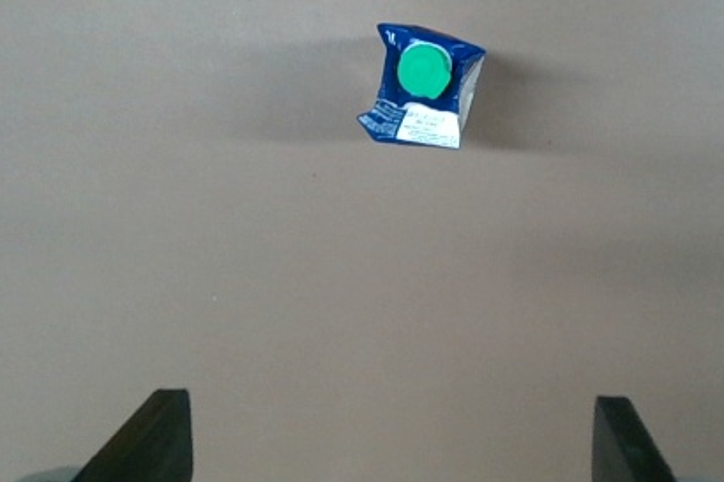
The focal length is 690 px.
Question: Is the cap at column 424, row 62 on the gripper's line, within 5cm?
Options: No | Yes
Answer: No

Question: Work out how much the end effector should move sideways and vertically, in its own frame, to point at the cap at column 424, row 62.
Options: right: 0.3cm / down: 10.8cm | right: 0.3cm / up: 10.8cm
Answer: right: 0.3cm / up: 10.8cm

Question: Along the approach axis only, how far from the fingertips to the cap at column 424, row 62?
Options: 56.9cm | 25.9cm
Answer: 25.9cm

